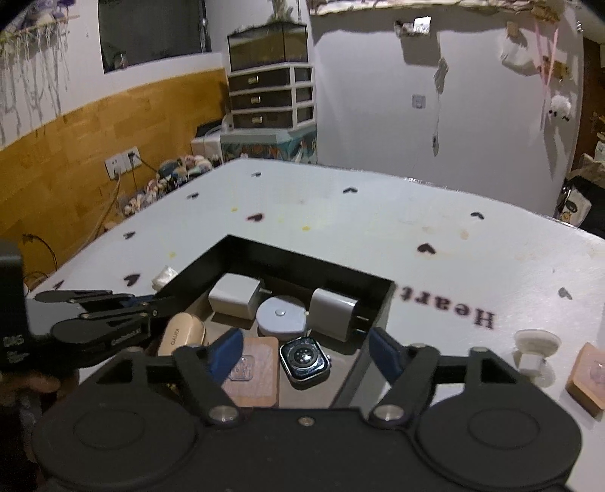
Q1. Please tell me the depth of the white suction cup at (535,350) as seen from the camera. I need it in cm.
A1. 19.2 centimetres, roughly.

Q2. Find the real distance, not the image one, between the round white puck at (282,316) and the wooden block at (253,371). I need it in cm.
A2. They're about 6.7 centimetres apart.

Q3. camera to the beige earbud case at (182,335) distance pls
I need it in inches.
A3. That's 9.3 inches.

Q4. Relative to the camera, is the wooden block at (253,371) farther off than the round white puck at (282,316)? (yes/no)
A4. no

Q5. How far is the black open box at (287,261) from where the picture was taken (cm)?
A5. Close to 28.8 centimetres.

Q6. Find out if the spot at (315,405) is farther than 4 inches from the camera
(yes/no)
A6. yes

